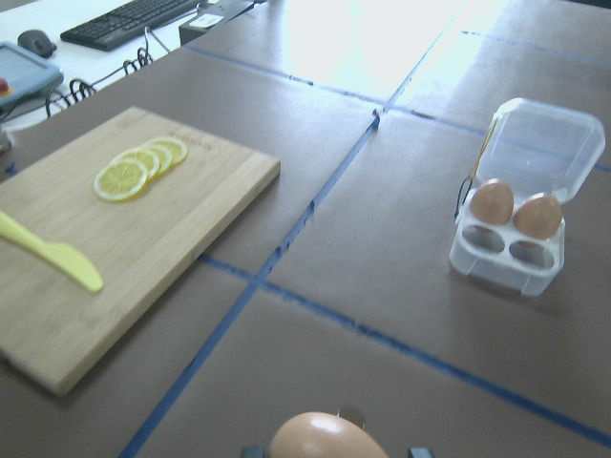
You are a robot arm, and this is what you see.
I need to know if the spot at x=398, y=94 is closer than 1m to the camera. yes
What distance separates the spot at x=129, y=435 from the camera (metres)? 0.332m
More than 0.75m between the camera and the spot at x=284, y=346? no
